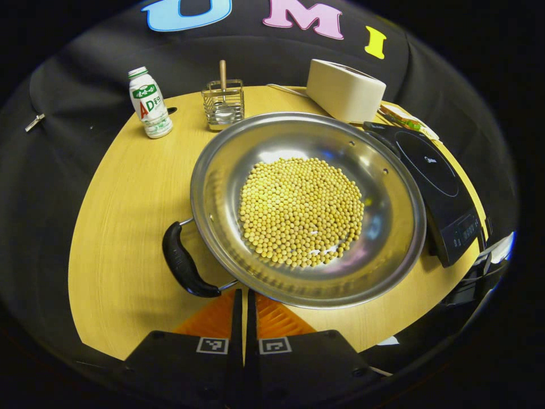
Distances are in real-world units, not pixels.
**Question:** I'm wondering how far pixel 234,113 is from pixel 174,288. Tell me briefly.
**Answer:** ~35 centimetres

**Question:** Please report the distance between the lens and pixel 288,159. Tell me briefly.
**Answer:** 26 centimetres or so.

**Question:** Has pixel 206,335 got more than 2.9 centimetres of space between it and the camera?
**Answer:** Yes

**Question:** Tell which is farther away: pixel 368,295 or pixel 365,314. Tell me briefly.
**Answer:** Looks like pixel 365,314.

